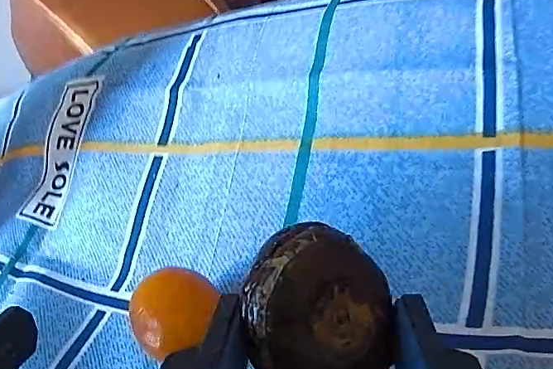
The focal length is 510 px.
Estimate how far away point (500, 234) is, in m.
0.17
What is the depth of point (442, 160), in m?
0.20
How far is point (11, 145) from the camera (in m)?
0.30
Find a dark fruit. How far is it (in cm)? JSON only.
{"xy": [319, 327], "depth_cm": 10.4}
